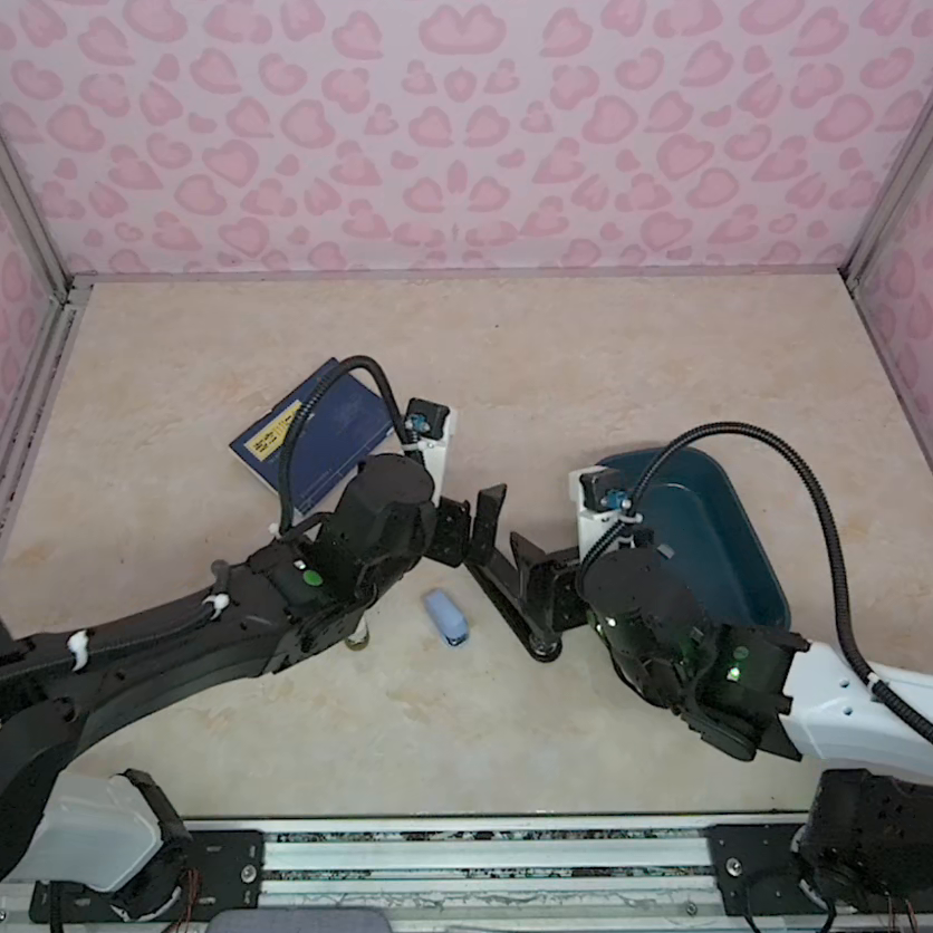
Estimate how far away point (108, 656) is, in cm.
48.4
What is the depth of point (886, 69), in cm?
101.7
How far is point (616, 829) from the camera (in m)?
0.780
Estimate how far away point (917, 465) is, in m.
1.032
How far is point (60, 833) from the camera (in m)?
0.528
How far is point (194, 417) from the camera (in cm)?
108.1
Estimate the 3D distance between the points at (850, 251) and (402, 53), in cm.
73.0
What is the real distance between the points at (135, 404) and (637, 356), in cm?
67.8
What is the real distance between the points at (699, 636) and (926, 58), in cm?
80.3
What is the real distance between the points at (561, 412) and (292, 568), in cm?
54.4
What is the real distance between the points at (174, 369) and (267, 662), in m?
0.624
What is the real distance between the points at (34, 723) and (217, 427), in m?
0.652
